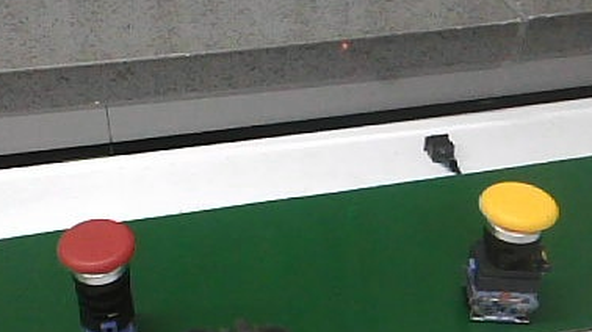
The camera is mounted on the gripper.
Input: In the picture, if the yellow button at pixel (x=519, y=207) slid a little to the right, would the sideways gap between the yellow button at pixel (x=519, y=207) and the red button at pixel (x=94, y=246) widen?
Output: yes
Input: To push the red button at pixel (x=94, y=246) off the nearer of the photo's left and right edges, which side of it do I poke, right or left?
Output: right
